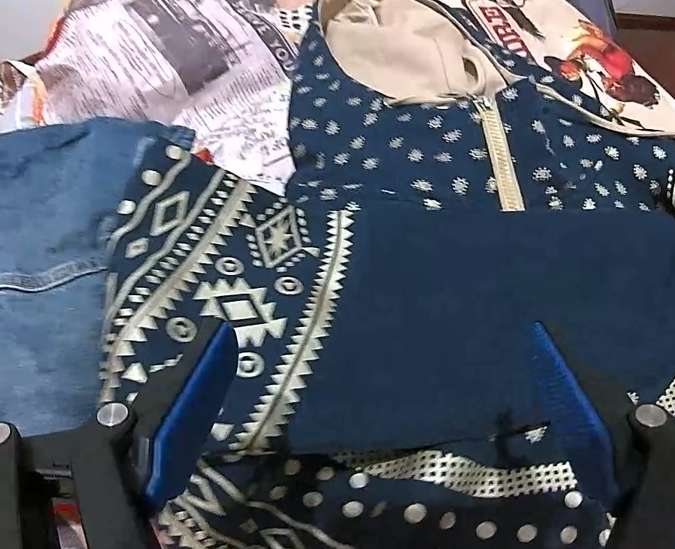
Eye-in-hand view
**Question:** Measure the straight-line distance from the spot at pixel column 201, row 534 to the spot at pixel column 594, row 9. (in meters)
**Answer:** 1.586

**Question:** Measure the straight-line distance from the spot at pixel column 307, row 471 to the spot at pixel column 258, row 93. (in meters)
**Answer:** 0.401

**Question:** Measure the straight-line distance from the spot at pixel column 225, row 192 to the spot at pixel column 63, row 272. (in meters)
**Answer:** 0.112

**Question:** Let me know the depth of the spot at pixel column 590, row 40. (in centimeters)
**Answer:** 44.3

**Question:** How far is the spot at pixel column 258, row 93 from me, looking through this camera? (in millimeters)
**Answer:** 462

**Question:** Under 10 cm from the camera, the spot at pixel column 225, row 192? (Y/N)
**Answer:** N

